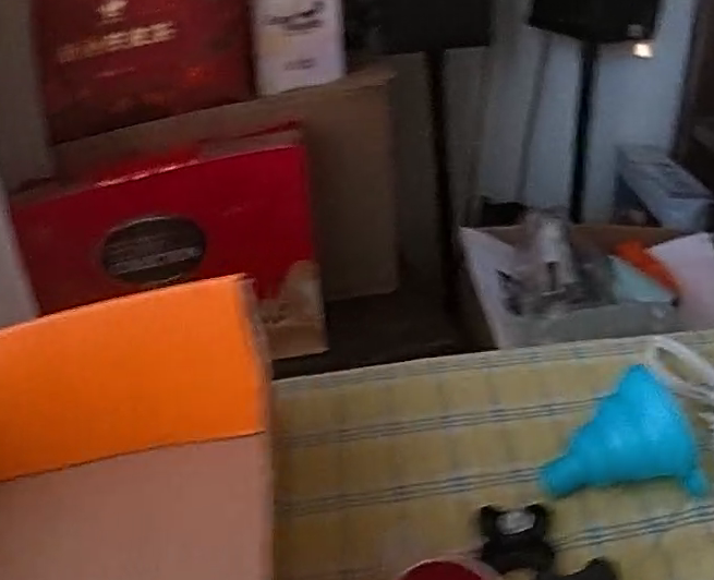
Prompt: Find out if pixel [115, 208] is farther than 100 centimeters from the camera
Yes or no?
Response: No.

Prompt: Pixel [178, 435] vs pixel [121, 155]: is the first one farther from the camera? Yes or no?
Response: No.

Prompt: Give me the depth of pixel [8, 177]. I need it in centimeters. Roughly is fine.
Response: 67

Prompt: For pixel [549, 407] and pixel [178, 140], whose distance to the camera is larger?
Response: pixel [178, 140]

